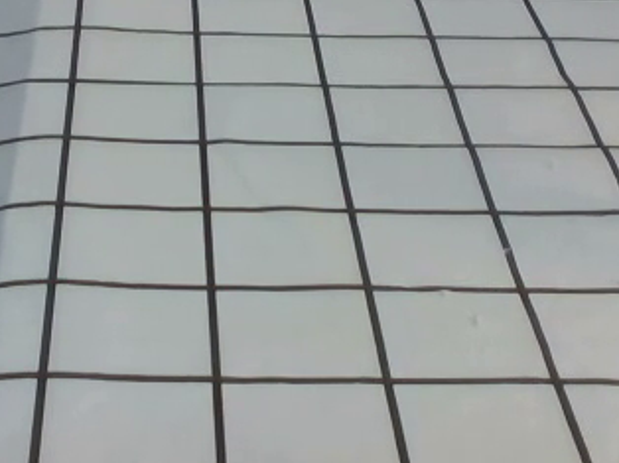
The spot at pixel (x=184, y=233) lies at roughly 0.43 m from the camera.
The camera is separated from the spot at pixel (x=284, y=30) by 0.55 m.
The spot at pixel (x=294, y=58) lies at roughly 0.53 m from the camera.
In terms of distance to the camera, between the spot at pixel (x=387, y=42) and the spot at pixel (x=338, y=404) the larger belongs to the spot at pixel (x=387, y=42).
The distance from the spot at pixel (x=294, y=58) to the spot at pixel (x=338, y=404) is 0.20 m.
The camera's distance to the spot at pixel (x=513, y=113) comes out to 0.52 m.
